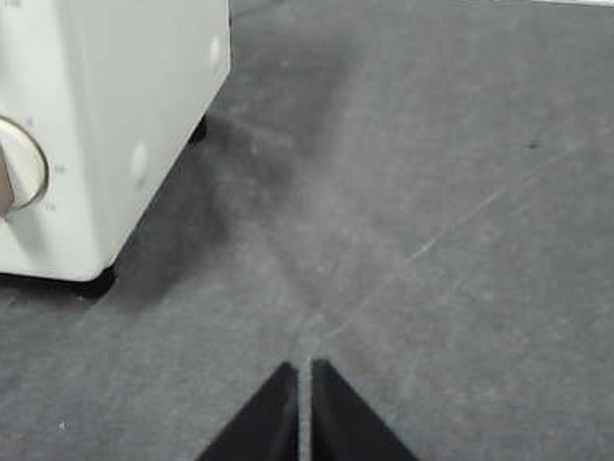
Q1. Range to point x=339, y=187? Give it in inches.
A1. 15.3 inches

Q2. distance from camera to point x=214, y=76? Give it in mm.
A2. 395 millimeters

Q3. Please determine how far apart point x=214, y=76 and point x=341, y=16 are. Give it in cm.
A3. 24.3 centimeters

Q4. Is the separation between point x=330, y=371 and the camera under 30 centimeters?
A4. yes

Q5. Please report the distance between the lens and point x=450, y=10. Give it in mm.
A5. 628 millimeters

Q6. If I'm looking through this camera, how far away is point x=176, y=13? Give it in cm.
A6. 32.0 centimeters

